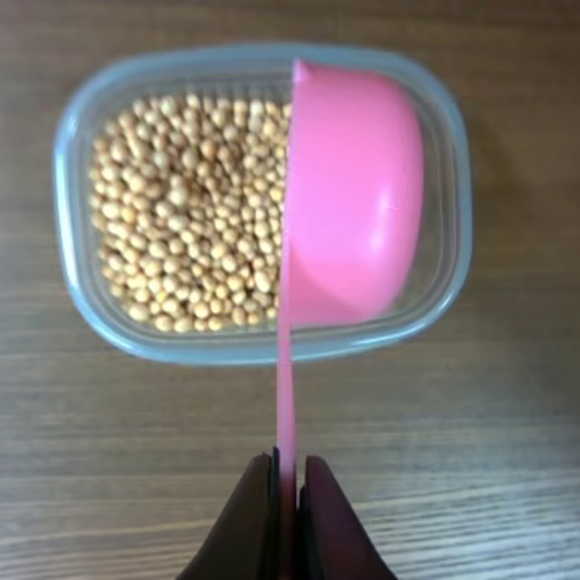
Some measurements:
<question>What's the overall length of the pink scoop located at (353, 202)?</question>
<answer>5.3cm</answer>
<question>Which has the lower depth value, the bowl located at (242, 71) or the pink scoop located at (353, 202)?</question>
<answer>The pink scoop</answer>
